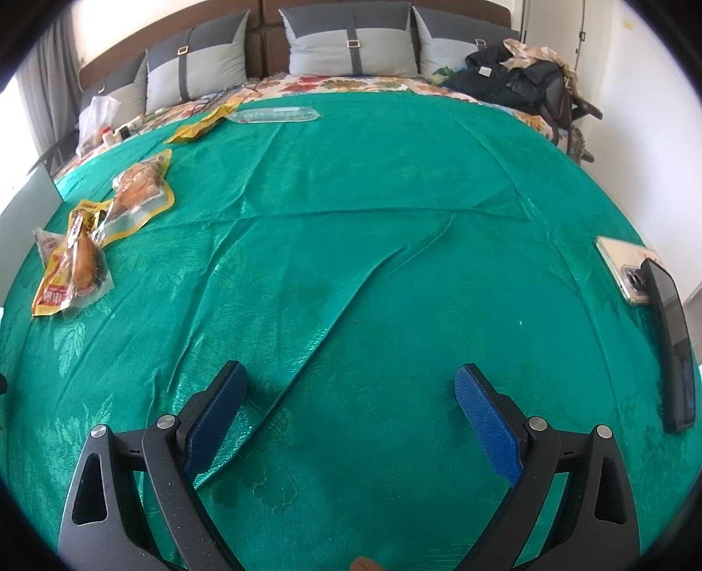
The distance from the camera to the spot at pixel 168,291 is 140 mm.
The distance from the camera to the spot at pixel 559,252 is 156 mm.
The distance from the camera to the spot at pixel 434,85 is 790 mm.
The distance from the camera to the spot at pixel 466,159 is 231 mm.
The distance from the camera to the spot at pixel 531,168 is 235 mm.
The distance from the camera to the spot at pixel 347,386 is 110 mm.
